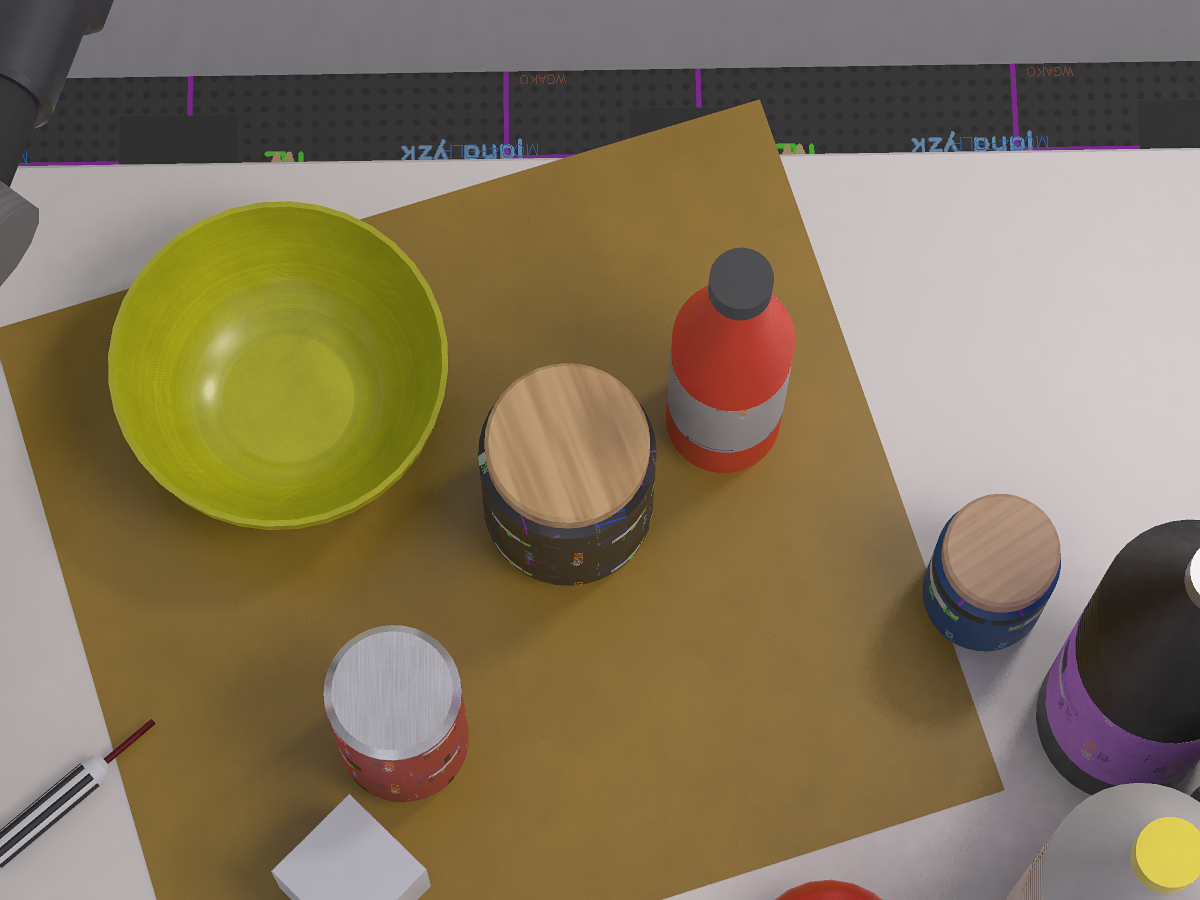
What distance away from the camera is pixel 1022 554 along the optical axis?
1.780m

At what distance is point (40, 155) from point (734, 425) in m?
0.945

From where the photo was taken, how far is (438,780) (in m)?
1.813

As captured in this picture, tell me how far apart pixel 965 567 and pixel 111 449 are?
0.452 metres

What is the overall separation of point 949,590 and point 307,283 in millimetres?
376

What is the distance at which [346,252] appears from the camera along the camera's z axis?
1880mm

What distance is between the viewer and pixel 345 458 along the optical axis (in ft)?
6.182

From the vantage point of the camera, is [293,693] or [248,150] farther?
[248,150]

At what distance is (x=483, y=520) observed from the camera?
1883mm

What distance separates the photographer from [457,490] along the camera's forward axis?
6.191 ft

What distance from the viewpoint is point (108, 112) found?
2.609 m

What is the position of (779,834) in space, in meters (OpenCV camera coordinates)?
(0.091, 0.195, 1.839)

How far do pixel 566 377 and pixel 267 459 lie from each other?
19.7 cm

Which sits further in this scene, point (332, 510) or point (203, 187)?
point (203, 187)

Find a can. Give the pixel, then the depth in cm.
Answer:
[397, 713], 173.1 cm

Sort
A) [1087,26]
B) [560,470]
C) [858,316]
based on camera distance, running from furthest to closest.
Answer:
[1087,26] > [858,316] > [560,470]

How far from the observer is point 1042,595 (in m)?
1.787

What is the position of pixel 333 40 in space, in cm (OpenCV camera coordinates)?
(-18.8, -28.8, 255.7)
